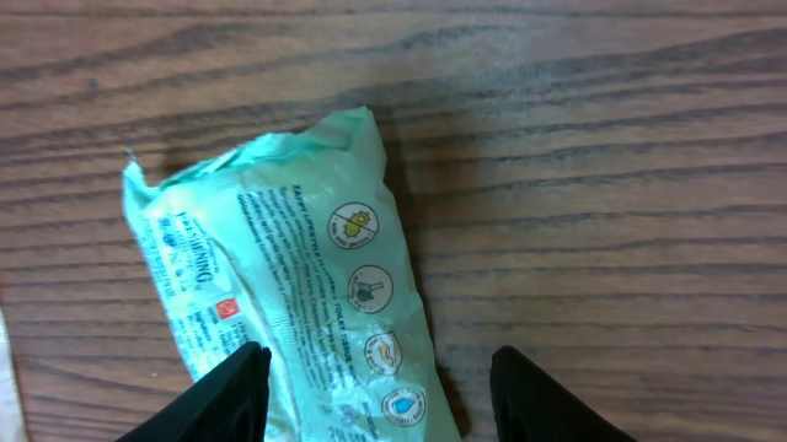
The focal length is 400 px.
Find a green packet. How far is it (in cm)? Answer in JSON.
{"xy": [289, 283], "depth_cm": 10.4}
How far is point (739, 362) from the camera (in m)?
0.124
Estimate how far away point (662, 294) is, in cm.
12.2
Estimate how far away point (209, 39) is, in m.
0.121
